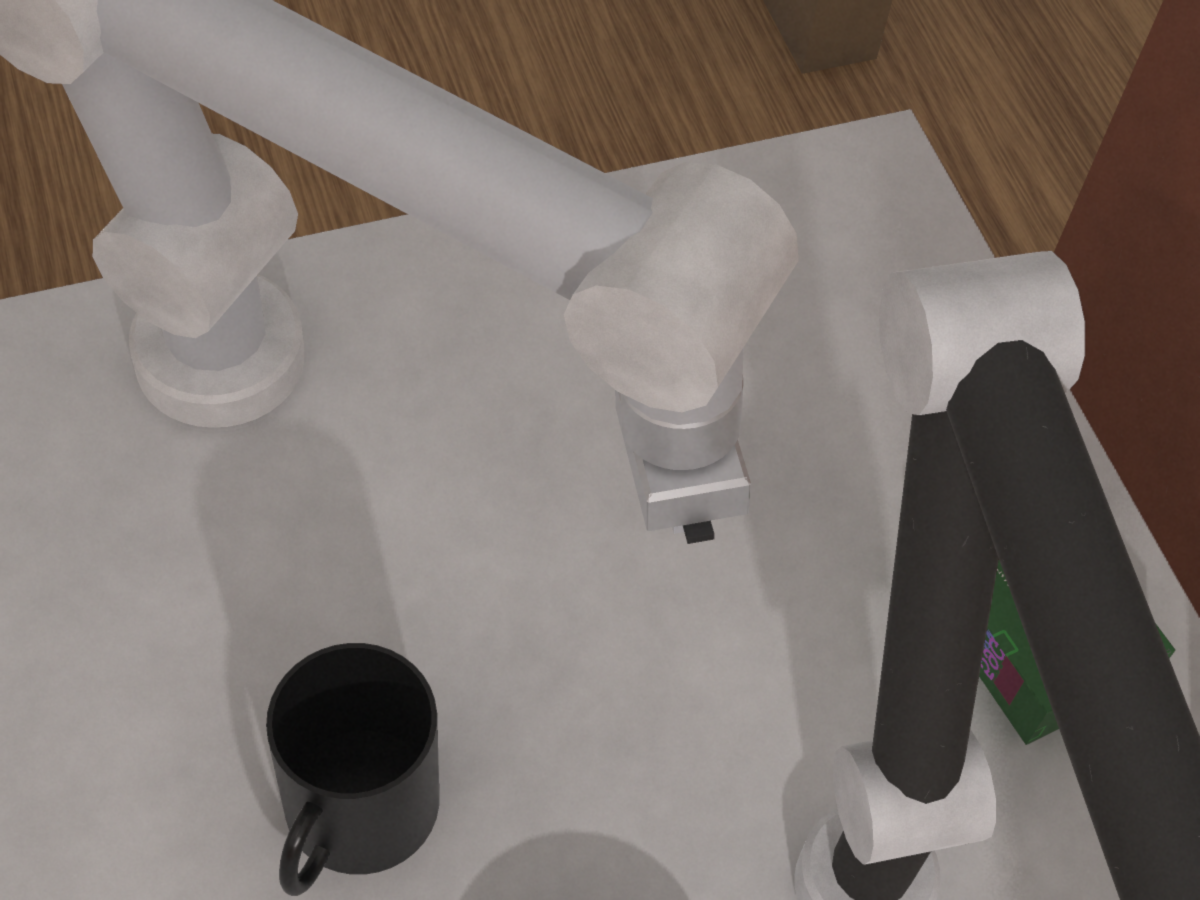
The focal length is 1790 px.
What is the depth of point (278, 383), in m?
1.159
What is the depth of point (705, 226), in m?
0.862
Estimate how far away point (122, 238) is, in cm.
103.8
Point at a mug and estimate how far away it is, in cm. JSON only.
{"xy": [353, 747], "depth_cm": 104.9}
